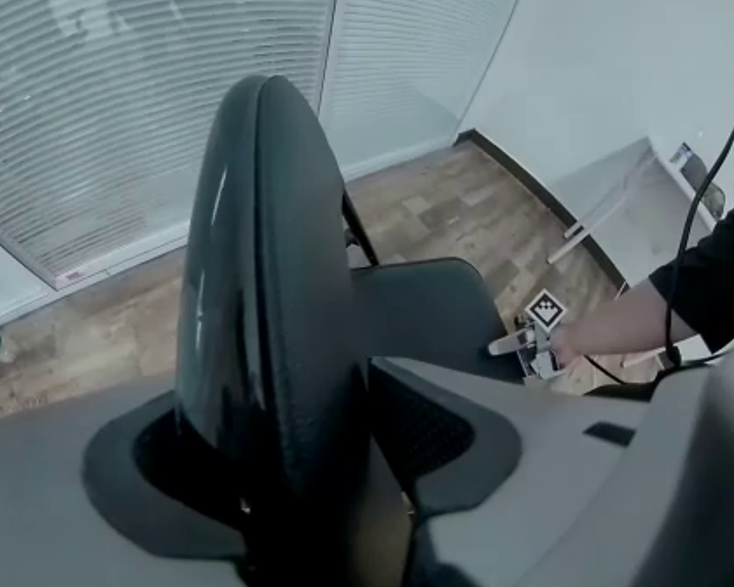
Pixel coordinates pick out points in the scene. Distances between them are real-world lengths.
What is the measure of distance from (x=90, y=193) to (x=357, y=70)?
0.918 metres

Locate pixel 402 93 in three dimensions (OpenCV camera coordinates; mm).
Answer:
(189, -804, 910)

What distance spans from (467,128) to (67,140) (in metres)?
2.017

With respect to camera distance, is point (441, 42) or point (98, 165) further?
point (441, 42)

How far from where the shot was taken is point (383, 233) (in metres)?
1.106

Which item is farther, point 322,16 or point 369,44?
point 369,44

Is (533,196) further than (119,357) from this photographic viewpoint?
Yes

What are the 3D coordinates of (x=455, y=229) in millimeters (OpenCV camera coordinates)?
(426, -289, 1244)

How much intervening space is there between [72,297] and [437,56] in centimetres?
174.3

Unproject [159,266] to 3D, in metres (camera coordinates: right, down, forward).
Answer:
(-0.734, -0.069, 0.759)

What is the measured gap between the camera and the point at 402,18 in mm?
589

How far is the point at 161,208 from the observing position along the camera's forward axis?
2.131 ft

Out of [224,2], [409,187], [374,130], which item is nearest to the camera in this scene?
[224,2]

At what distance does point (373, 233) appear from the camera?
1.089 m

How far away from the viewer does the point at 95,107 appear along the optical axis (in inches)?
11.10

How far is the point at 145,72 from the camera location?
0.308 meters

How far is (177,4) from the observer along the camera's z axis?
9.16 inches

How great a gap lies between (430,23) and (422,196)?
768 mm

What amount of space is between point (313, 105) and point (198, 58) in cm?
41.1

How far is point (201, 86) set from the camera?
16.84 inches

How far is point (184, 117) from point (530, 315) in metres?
0.918

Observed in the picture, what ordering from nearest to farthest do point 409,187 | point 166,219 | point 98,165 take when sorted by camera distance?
point 98,165, point 166,219, point 409,187

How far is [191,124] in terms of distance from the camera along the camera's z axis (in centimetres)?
49.5
